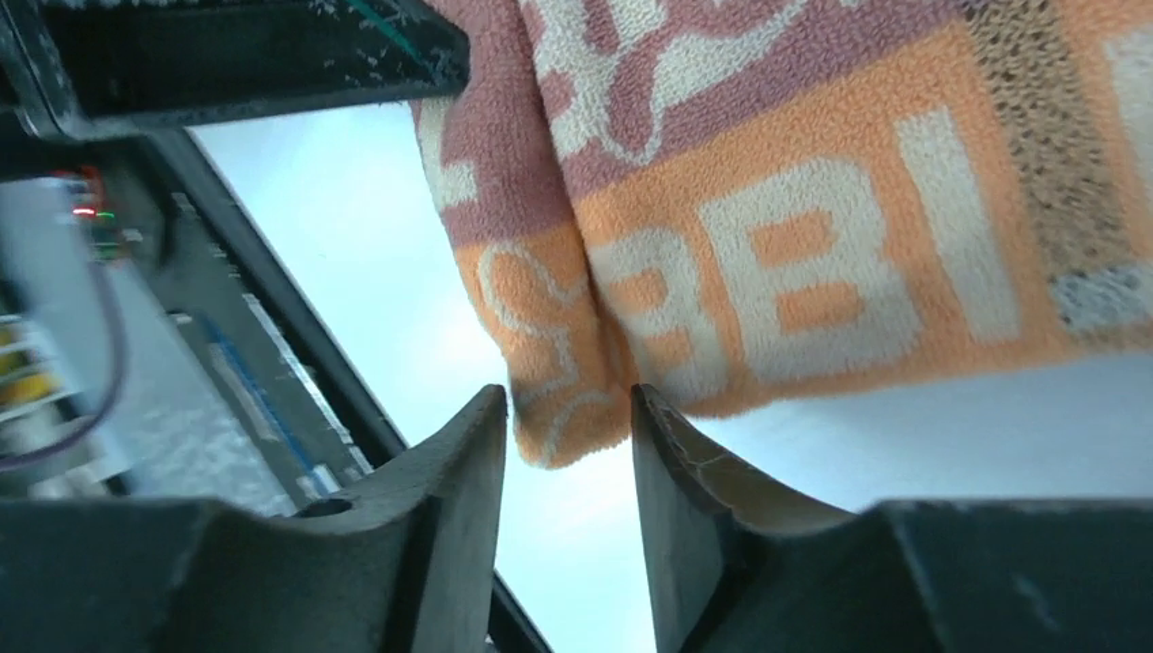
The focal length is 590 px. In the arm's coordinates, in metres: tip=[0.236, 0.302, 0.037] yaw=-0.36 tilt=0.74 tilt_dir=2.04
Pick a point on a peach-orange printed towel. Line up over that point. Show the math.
Peach-orange printed towel: at (790, 197)
Where the gripper would land: (567, 394)
Gap right in the picture: about 0.046 m
Gap up in the picture: about 0.054 m
Picture right, in the arm's axes = (cos(yaw), sin(yaw)) = (cos(-0.36), sin(-0.36)) = (0.936, -0.352)
Picture up, in the arm's axes = (-sin(yaw), cos(yaw)) = (0.352, 0.936)
Move = gap right * picture right + gap up * picture up = 0.046 * (0.936, -0.352) + 0.054 * (0.352, 0.936) = (0.062, 0.034) m
Target = tip + move = (0.236, 0.302) + (0.062, 0.034) = (0.298, 0.336) m
Distance to move = sqrt(0.062^2 + 0.034^2) = 0.071 m
Lined up before moving (within 0.02 m)? 0.071 >= 0.02, so no
